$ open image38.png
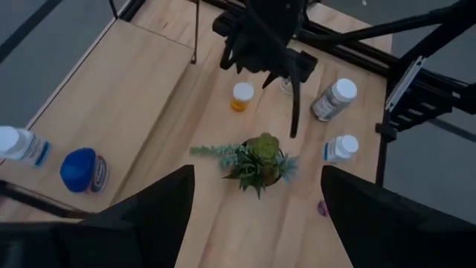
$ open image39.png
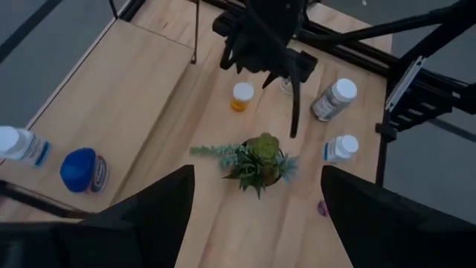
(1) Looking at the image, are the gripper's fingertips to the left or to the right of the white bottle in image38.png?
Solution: right
